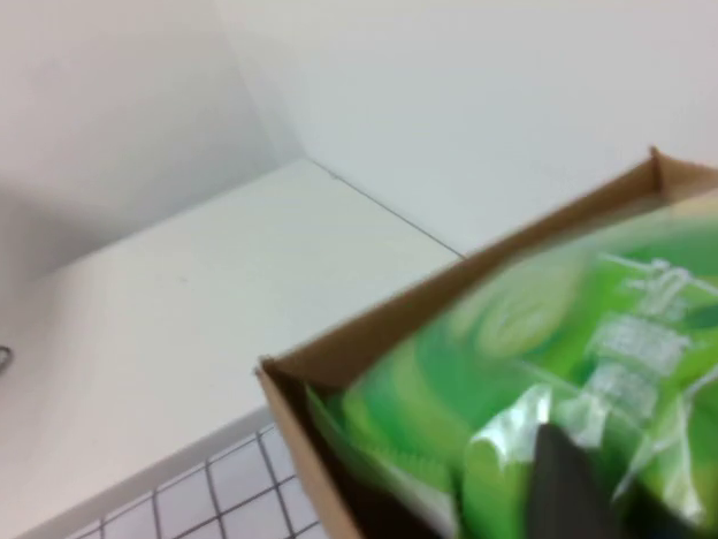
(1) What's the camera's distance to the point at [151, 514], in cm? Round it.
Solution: It's 45 cm away.
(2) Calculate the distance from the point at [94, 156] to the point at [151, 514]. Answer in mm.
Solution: Roughly 735 mm in a straight line.
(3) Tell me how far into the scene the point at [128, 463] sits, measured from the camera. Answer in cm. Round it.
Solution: Around 56 cm.
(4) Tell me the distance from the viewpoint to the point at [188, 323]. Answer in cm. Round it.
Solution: That's 75 cm.
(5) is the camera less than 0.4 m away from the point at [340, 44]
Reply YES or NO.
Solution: NO
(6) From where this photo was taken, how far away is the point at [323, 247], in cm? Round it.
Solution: Its depth is about 79 cm.
